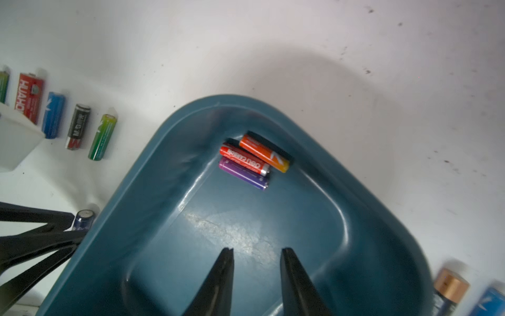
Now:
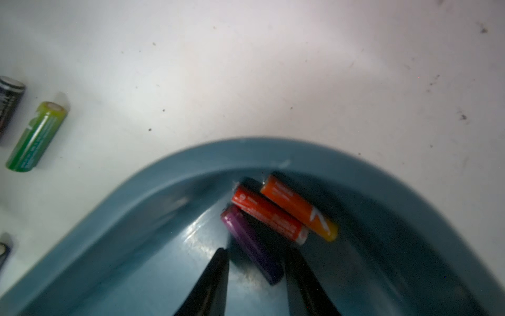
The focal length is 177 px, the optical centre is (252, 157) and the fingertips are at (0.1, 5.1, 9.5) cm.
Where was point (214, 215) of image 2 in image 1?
[213, 167]
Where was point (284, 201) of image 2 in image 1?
[253, 148]
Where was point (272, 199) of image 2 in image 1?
[246, 148]
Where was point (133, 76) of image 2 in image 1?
[152, 89]
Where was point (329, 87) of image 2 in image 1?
[274, 70]
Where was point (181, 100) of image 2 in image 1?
[184, 97]
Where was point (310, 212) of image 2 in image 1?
[270, 154]
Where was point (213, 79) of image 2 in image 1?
[200, 81]
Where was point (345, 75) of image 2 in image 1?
[282, 60]
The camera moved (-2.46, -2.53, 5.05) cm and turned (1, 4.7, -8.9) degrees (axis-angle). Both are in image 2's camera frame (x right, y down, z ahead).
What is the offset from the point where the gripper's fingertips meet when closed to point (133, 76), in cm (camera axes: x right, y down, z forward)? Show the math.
In image 1: (152, 89)
Lens distortion: small, but non-square pixels can throw off triangulation
Depth by eye ≈ 9.6 cm
Right of the camera ≈ -6.5 cm
Down from the camera ≈ -4.1 cm
Offset = (right, down, depth) - fingertips = (-6.5, -4.1, 9.6) - (0.1, 5.1, 9.5) = (-6.6, -9.2, 0.1) cm
Between the fingers? no
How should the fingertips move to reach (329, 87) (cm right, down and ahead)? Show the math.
In image 1: (274, 70)
Lens distortion: small
Without the rotation = (274, 70) rotated by (-1, -4.7, 8.9) degrees = (272, 78)
Disparity in x = 272 - 329 = -57 px
Pixels from centre = 272 - 252 = 20 px
Depth = (focal length · move right - pixels from centre · move ahead) / disparity = (177 · (-2.46) - 20 · 5.05) / (-57) = (-435.42 - 101) / (-57) = -536.42 / (-57) = 9.4 cm
Right of the camera ≈ 4.1 cm
Down from the camera ≈ -3.4 cm
Offset = (right, down, depth) - fingertips = (4.1, -3.4, 9.4) - (0.1, 5.1, 9.5) = (4.0, -8.5, -0.1) cm
Between the fingers? no
